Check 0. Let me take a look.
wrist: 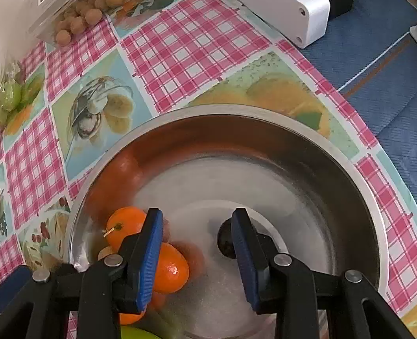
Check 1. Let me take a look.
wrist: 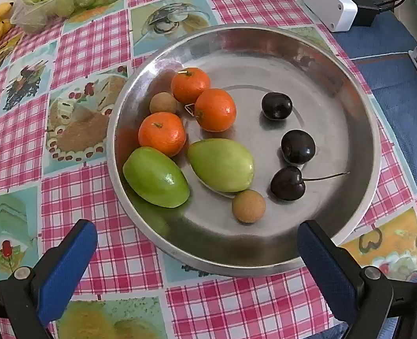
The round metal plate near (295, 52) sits 21.9 centimetres from the camera.
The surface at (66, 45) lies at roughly 29.2 centimetres from the camera.
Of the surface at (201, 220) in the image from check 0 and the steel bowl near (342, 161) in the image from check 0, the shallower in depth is the steel bowl near (342, 161) in the image from check 0.
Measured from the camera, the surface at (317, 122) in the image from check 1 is 21.3 centimetres away.
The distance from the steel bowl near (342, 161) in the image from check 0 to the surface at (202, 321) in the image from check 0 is 15.1 centimetres.
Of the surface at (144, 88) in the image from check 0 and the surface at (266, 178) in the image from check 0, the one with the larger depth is the surface at (144, 88) in the image from check 0.
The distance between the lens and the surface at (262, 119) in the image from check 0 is 14.9 centimetres.
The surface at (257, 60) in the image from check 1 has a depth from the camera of 23.7 centimetres.
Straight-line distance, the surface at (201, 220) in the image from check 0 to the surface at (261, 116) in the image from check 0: 8.7 centimetres.
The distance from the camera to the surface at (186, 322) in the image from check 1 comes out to 16.5 centimetres.
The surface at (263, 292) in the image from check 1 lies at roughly 17.0 centimetres from the camera.
